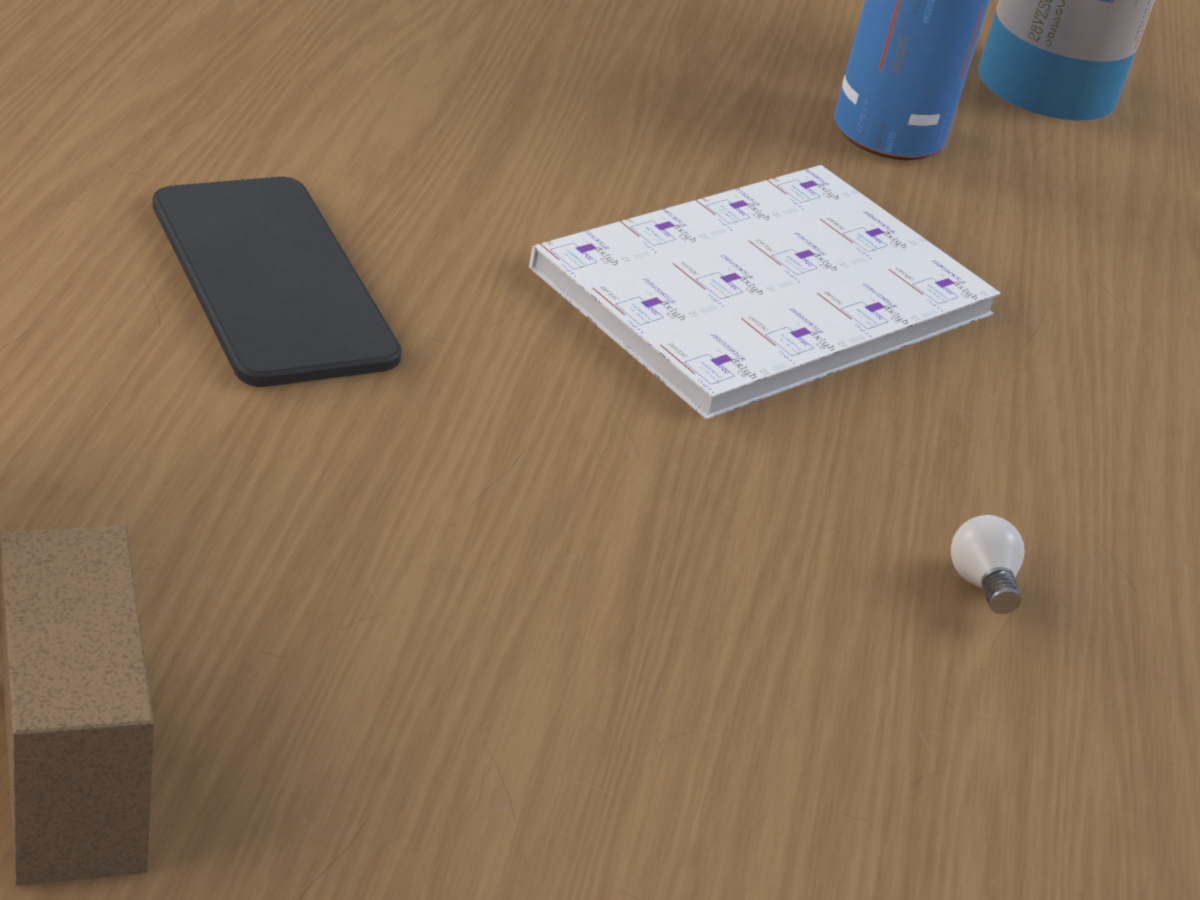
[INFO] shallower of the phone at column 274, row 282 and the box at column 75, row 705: the box
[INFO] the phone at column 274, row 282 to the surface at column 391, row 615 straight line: 216 mm
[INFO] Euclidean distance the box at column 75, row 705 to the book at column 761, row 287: 463 mm
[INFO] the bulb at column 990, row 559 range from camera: 820 mm
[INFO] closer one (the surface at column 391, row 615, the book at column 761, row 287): the surface at column 391, row 615
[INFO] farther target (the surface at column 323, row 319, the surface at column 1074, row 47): the surface at column 1074, row 47
